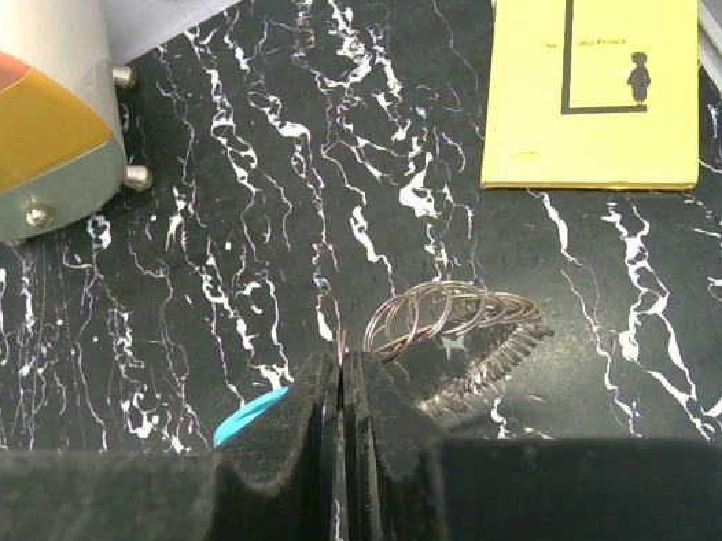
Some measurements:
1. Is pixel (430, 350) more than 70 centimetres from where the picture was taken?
No
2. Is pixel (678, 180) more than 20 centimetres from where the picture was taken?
Yes
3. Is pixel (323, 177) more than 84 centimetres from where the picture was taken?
No
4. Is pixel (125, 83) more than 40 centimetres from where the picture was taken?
Yes
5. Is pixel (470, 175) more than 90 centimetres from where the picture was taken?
No
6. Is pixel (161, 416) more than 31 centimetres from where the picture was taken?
Yes
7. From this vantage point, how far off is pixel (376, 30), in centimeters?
50.7
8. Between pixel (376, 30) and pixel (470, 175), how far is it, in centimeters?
17.5
